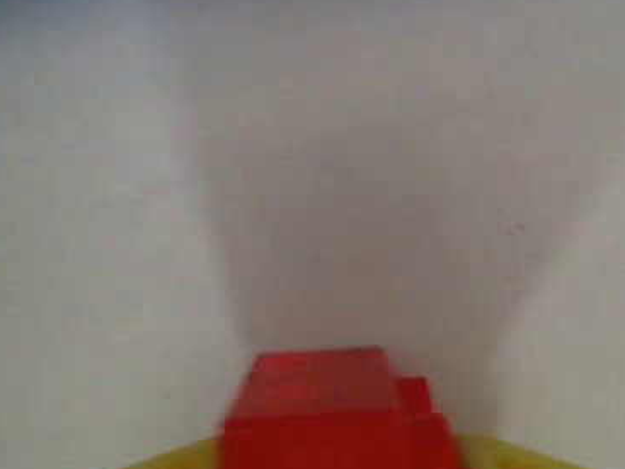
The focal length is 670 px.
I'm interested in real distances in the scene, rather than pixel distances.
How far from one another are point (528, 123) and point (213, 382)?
6.0 centimetres

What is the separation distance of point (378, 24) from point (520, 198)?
1.28 inches

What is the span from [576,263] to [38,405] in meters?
0.082

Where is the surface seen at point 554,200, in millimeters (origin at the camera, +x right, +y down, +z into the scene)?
(35, -5, 96)

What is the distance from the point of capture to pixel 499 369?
3.86 inches

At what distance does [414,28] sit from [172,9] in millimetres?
35

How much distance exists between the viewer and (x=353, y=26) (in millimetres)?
96

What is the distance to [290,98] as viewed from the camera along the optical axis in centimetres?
9.7

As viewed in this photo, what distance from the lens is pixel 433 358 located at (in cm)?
9.8

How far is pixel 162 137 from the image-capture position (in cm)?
9.8

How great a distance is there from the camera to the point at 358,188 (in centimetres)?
9.8

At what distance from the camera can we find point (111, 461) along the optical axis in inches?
3.98

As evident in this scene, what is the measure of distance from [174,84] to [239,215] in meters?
0.021

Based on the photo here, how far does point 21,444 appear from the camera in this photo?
10.1cm

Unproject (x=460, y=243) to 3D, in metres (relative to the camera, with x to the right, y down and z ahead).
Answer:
(0.022, 0.001, 0.097)

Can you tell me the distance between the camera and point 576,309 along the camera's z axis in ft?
0.318

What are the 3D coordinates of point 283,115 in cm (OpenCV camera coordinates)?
(-0.4, -1.7, 9.7)

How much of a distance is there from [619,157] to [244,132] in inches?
2.16
